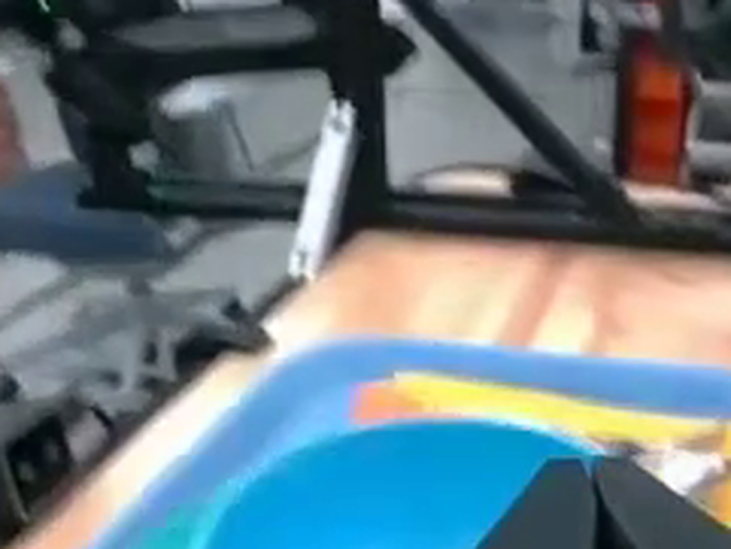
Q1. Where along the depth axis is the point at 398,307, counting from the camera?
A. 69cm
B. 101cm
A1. A. 69cm

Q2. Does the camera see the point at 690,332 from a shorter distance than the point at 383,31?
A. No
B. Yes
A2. B. Yes

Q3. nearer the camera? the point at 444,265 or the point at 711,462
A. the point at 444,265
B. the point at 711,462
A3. B. the point at 711,462

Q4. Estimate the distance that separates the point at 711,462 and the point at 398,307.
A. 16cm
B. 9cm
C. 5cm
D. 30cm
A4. D. 30cm

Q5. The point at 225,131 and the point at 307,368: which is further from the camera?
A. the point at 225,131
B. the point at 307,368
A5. A. the point at 225,131

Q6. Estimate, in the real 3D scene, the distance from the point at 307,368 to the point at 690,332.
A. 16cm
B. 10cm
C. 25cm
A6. C. 25cm

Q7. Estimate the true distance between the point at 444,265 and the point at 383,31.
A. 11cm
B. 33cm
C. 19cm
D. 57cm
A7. C. 19cm

